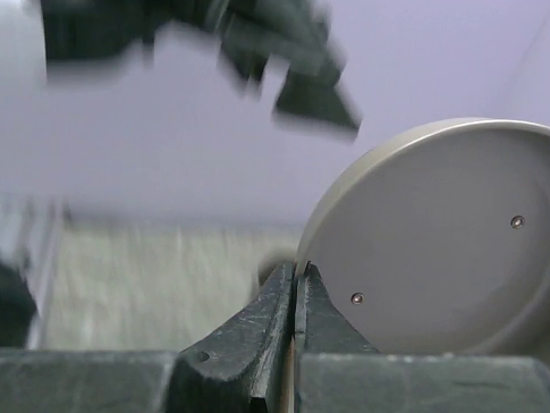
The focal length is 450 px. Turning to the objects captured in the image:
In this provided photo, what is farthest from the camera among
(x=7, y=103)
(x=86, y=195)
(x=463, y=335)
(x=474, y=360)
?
(x=86, y=195)

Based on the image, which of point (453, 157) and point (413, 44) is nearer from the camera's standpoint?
point (453, 157)

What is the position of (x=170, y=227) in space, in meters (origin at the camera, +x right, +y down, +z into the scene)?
(-0.183, 0.038, 0.808)

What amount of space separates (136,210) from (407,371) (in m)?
0.776

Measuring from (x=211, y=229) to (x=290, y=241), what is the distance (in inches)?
5.98

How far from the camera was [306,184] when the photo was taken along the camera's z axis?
815 millimetres

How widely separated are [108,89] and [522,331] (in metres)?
0.613

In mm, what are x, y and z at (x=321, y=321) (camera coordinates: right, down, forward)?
(10, 25, 94)

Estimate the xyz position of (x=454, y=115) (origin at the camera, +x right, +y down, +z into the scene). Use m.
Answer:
(0.328, -0.167, 0.796)

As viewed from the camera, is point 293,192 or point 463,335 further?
point 293,192

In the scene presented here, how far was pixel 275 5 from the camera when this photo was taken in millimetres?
287

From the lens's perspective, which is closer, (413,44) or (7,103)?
(7,103)

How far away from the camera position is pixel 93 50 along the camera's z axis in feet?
1.098

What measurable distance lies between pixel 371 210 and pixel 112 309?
590 mm

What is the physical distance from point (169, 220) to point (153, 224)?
0.089ft

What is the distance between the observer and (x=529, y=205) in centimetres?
14.3

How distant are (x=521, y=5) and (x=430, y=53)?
165 millimetres

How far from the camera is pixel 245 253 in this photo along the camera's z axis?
0.806m

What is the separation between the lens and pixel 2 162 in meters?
0.676

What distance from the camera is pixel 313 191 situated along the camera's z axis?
82.7 centimetres

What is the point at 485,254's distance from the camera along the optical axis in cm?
15.1

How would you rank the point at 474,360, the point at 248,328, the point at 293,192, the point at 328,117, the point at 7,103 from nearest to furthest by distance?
the point at 474,360, the point at 248,328, the point at 328,117, the point at 7,103, the point at 293,192

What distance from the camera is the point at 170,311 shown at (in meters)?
0.666
